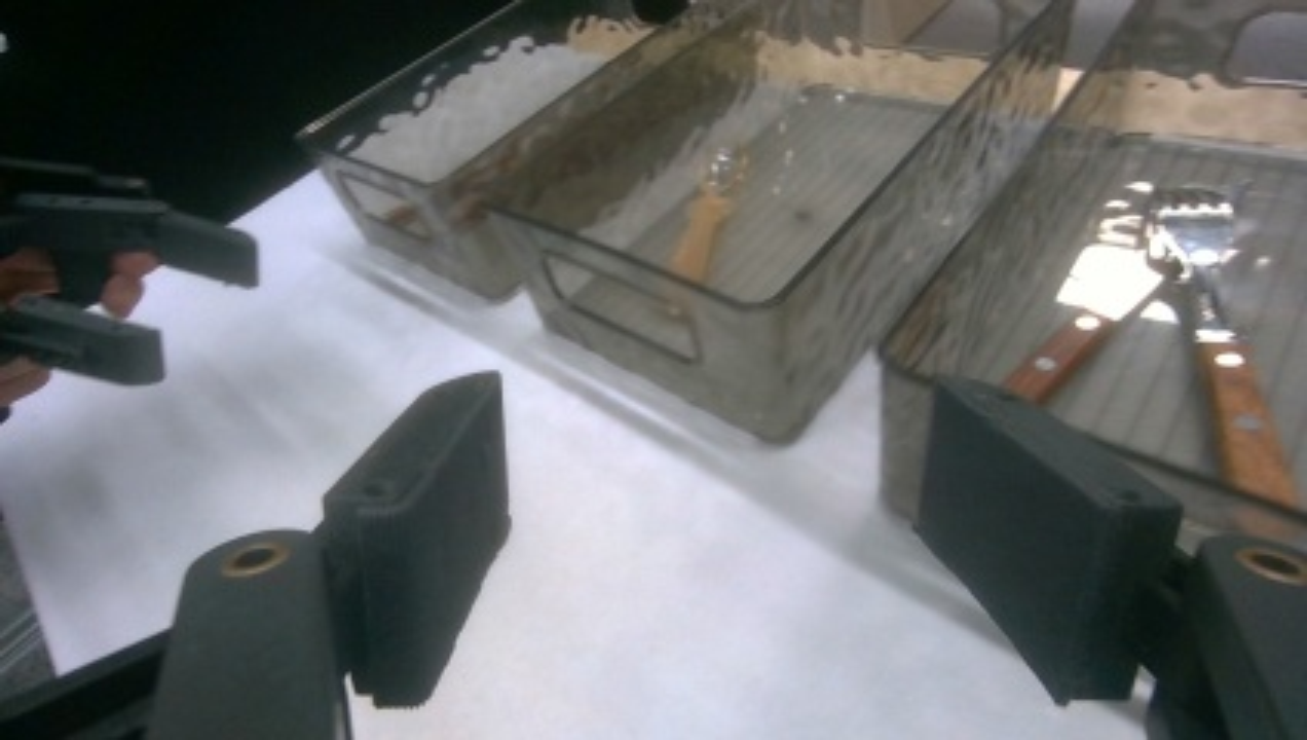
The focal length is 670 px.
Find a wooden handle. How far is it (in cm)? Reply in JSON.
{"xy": [1256, 467], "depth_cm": 20.6}
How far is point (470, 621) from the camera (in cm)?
24.1
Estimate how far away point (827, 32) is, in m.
0.413
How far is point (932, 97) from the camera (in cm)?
39.6
